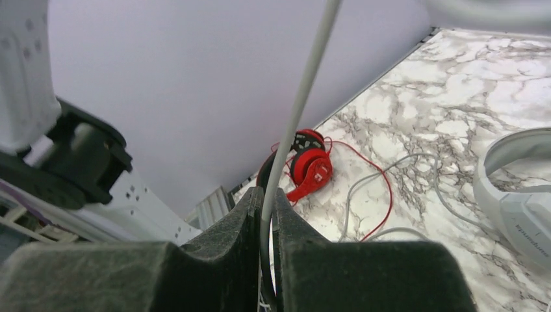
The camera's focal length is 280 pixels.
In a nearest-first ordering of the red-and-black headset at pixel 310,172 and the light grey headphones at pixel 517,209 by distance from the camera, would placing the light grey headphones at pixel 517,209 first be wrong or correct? correct
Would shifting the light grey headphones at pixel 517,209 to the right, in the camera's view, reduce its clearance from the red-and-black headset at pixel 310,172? no
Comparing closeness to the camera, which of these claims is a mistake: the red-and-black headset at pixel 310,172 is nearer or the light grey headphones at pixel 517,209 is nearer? the red-and-black headset is nearer
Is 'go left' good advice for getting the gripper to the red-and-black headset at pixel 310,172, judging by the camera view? no
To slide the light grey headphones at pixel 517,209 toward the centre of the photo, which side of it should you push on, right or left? right
